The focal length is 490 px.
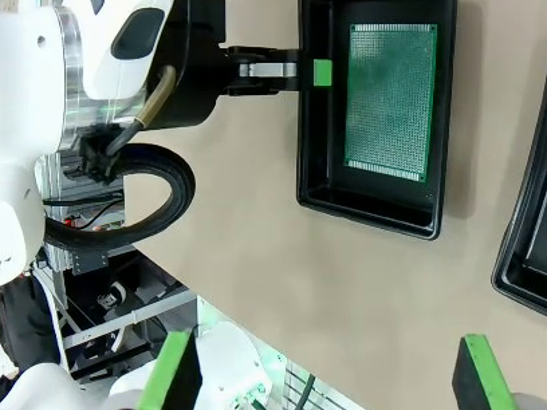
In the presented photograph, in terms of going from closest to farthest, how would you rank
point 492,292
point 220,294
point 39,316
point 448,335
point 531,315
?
point 531,315 < point 492,292 < point 448,335 < point 220,294 < point 39,316

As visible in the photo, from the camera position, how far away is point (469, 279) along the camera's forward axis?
0.341 metres

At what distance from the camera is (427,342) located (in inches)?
14.99

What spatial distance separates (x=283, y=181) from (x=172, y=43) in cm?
23.2

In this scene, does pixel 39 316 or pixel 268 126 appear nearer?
pixel 268 126

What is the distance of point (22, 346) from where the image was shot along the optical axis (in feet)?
5.289

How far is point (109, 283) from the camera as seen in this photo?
248.8 centimetres

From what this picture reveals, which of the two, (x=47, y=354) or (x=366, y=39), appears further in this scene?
(x=47, y=354)

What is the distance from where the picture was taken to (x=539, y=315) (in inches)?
11.89

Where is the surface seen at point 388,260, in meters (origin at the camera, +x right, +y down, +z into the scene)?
(0.096, 0.047, 0.395)

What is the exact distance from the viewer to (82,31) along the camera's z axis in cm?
23.1

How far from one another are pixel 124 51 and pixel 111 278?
2477 mm

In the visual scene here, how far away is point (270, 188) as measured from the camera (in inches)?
19.17

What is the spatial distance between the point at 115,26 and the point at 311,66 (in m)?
0.147

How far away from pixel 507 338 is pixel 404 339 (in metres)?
0.099

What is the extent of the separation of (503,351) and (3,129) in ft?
1.199

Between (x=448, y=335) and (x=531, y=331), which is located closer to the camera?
(x=531, y=331)

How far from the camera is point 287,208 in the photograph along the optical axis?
1.551 feet

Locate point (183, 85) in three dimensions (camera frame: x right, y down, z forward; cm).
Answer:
(-5.4, -7.0, 27.2)

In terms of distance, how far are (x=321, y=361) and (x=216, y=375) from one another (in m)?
0.320

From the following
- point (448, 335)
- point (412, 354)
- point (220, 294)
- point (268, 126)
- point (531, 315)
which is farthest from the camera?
point (220, 294)

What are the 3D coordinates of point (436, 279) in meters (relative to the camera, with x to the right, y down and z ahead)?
(0.129, 0.059, 0.363)

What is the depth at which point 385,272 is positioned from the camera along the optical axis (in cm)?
40.1
